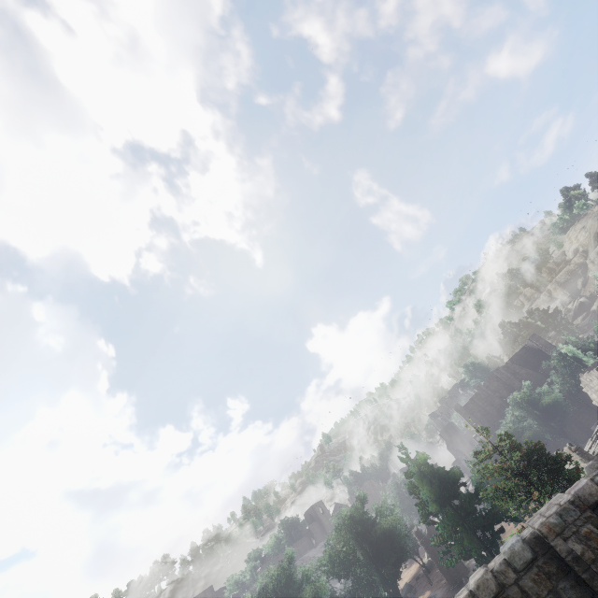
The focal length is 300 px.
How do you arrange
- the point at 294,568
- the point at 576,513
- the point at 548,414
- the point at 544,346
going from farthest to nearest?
1. the point at 544,346
2. the point at 548,414
3. the point at 294,568
4. the point at 576,513

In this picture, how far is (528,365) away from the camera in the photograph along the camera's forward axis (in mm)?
57406

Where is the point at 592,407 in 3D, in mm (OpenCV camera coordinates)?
(43582, 16144, 44344)

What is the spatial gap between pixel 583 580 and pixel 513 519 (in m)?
15.9

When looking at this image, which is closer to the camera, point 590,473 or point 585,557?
point 585,557

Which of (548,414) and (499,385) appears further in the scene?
(499,385)

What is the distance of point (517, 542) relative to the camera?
753 centimetres

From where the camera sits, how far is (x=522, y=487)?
14188mm

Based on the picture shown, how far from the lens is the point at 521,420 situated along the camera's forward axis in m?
41.6

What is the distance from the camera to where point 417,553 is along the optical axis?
1842 inches

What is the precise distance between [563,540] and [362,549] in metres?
32.4

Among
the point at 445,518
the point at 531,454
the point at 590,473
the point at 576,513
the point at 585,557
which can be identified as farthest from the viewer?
the point at 445,518

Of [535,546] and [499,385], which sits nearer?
[535,546]

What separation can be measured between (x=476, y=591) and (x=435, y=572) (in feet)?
168

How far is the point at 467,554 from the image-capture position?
19.9m

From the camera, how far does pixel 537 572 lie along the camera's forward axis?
7207mm

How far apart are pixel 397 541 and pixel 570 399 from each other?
1389 inches

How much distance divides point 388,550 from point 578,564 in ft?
112

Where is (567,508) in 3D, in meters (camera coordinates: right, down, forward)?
(6.59, 5.15, 7.34)

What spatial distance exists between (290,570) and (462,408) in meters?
35.4

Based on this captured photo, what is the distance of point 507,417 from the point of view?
42.8 meters

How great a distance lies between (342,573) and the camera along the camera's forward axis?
33094 mm

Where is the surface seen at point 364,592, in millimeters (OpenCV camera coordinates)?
(6988, 31174, 31719)
